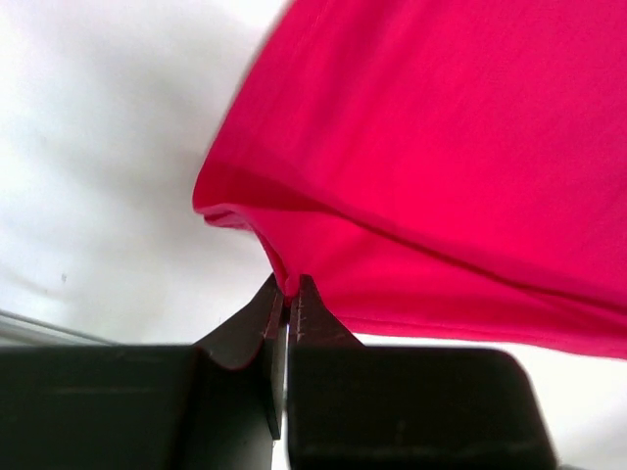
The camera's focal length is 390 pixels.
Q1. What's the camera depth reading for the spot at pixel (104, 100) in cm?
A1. 17.0 cm

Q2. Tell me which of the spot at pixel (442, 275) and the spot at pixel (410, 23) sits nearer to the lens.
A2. the spot at pixel (410, 23)

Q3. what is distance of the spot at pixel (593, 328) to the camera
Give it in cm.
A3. 29.9 cm

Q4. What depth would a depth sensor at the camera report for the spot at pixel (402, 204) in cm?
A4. 21.6 cm

